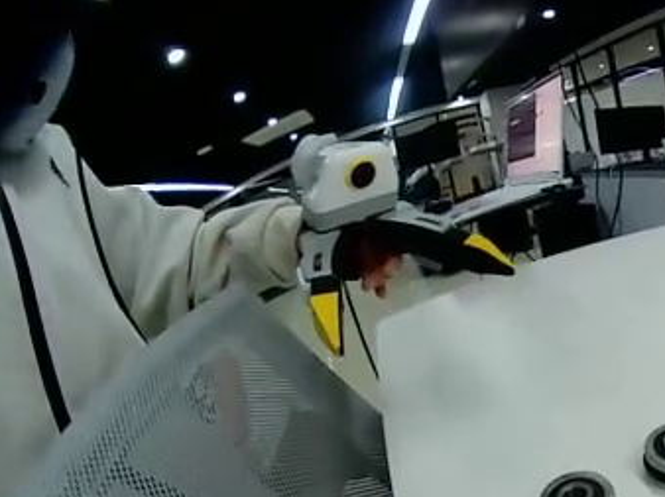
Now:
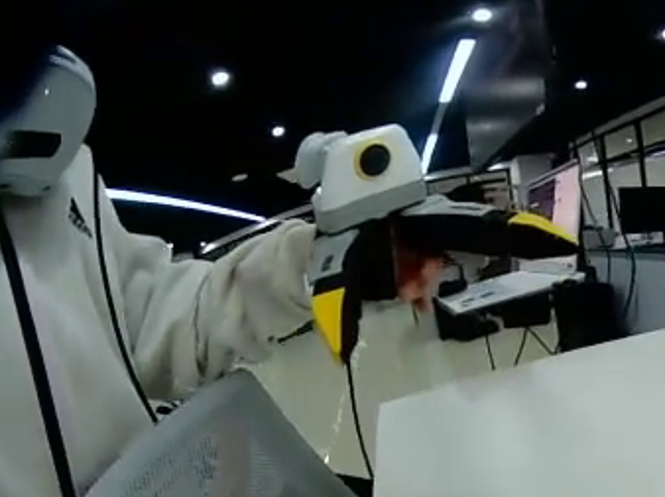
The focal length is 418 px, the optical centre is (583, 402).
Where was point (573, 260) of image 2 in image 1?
[560, 167]
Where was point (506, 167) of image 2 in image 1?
[475, 102]
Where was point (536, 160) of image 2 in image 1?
[506, 91]
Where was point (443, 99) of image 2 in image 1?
[407, 40]
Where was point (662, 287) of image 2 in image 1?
[645, 201]
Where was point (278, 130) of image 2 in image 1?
[239, 96]
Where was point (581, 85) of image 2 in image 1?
[549, 14]
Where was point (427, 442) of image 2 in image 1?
[430, 344]
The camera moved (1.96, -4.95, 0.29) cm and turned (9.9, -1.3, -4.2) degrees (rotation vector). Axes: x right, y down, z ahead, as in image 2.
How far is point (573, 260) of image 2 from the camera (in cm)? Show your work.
In image 1: (560, 167)
Lens distortion: too large to triangulate
Depth ≈ 79.0 cm
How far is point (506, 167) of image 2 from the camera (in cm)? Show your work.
In image 1: (475, 102)
Lens distortion: too large to triangulate
Depth ≈ 481.6 cm
